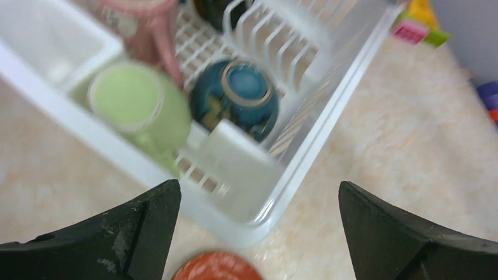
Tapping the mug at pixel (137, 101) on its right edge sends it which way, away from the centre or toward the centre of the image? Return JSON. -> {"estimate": "away from the centre"}
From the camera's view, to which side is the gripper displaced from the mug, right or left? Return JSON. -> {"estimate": "right"}
